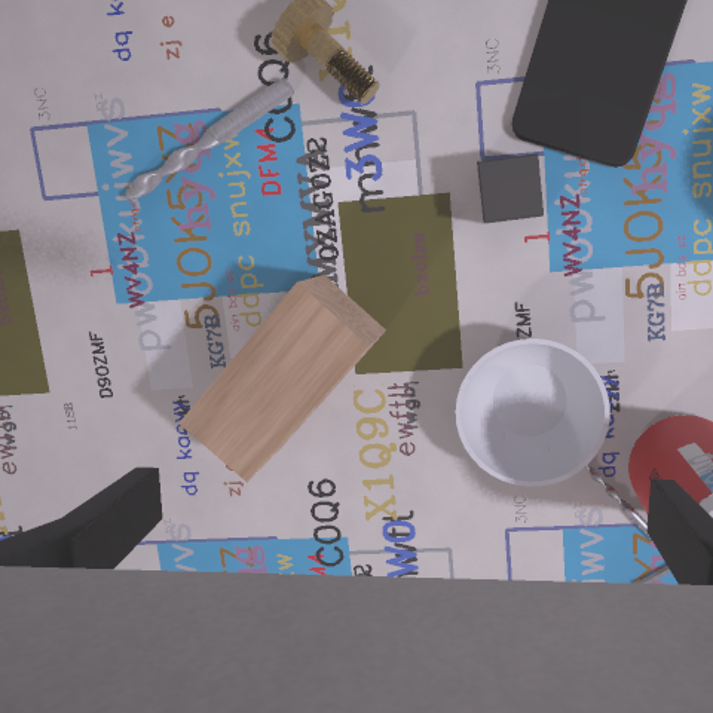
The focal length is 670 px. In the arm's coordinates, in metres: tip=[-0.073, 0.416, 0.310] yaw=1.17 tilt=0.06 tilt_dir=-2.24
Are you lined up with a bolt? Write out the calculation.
Bolt: pixel (312, 39)
Where the gripper would land: (466, 320)
Gap right in the image ~ -0.087 m
Gap up in the image ~ 0.156 m
Image right, in the arm's axes = (cos(yaw), sin(yaw)) = (cos(1.17), sin(1.17)) = (0.390, 0.921)
Image up, in the arm's axes = (-sin(yaw), cos(yaw)) = (-0.921, 0.390)
Move = gap right * image right + gap up * image up = -0.087 * (0.390, 0.921) + 0.156 * (-0.921, 0.390) = (-0.178, -0.019) m
New position = tip + move = (-0.073, 0.416) + (-0.178, -0.019) = (-0.251, 0.397) m
Length of the move = sqrt((-0.178)**2 + (-0.019)**2) = 0.179 m
Lined up (within 0.02 m)? 0.179 >= 0.02, so no
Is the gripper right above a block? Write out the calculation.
Block: pixel (510, 187)
Where the gripper would land: (466, 320)
Gap right in the image ~ 0.024 m
Gap up in the image ~ 0.077 m
Image right, in the arm's axes = (cos(yaw), sin(yaw)) = (cos(1.17), sin(1.17)) = (0.390, 0.921)
Image up, in the arm's axes = (-sin(yaw), cos(yaw)) = (-0.921, 0.390)
Move = gap right * image right + gap up * image up = 0.024 * (0.390, 0.921) + 0.077 * (-0.921, 0.390) = (-0.062, 0.052) m
New position = tip + move = (-0.073, 0.416) + (-0.062, 0.052) = (-0.135, 0.468) m
Length of the move = sqrt((-0.062)**2 + 0.052**2) = 0.081 m
Lined up (within 0.02 m)? 0.081 >= 0.02, so no
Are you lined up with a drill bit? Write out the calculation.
Drill bit: pixel (623, 504)
Where the gripper would land: (466, 320)
Gap right in the image ~ 0.102 m
Gap up in the image ~ -0.114 m
Image right, in the arm's axes = (cos(yaw), sin(yaw)) = (cos(1.17), sin(1.17)) = (0.390, 0.921)
Image up, in the arm's axes = (-sin(yaw), cos(yaw)) = (-0.921, 0.390)
Move = gap right * image right + gap up * image up = 0.102 * (0.390, 0.921) + (-0.114) * (-0.921, 0.390) = (0.145, 0.049) m
New position = tip + move = (-0.073, 0.416) + (0.145, 0.049) = (0.072, 0.465) m
Length of the move = sqrt(0.145**2 + 0.049**2) = 0.153 m
Lined up (within 0.02 m)? 0.153 >= 0.02, so no
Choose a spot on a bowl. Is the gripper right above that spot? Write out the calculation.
Bowl: pixel (532, 412)
Where the gripper would land: (466, 320)
Gap right in the image ~ 0.042 m
Gap up in the image ~ -0.056 m
Image right, in the arm's axes = (cos(yaw), sin(yaw)) = (cos(1.17), sin(1.17)) = (0.390, 0.921)
Image up, in the arm's axes = (-sin(yaw), cos(yaw)) = (-0.921, 0.390)
Move = gap right * image right + gap up * image up = 0.042 * (0.390, 0.921) + (-0.056) * (-0.921, 0.390) = (0.068, 0.017) m
New position = tip + move = (-0.073, 0.416) + (0.068, 0.017) = (-0.005, 0.433) m
Length of the move = sqrt(0.068**2 + 0.017**2) = 0.070 m
Lined up (within 0.02 m)? 0.070 >= 0.02, so no
